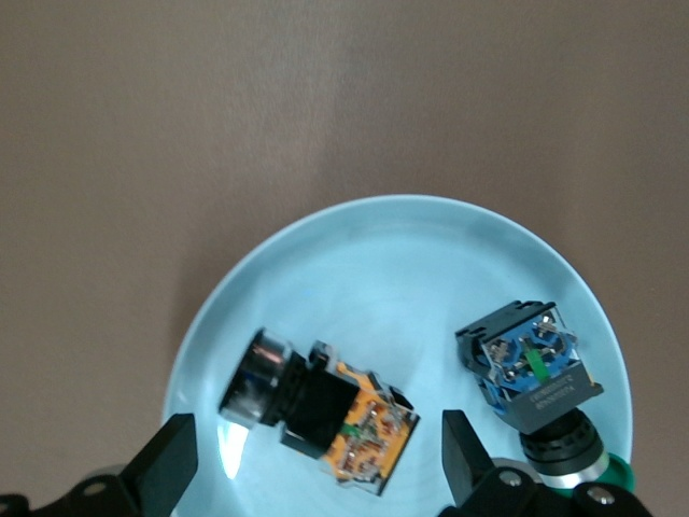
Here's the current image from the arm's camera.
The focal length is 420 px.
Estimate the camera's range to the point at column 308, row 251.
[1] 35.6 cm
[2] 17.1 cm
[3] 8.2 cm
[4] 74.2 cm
[2] 17.1 cm
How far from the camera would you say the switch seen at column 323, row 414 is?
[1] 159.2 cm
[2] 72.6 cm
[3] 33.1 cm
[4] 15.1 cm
[4] 15.1 cm
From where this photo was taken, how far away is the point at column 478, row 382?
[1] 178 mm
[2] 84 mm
[1] 178 mm
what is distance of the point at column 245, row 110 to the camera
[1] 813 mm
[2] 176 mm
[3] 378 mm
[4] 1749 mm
[2] 176 mm
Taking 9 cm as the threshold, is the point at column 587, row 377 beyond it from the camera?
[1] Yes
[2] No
[1] Yes
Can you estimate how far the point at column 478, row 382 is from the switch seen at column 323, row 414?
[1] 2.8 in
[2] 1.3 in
[1] 2.8 in
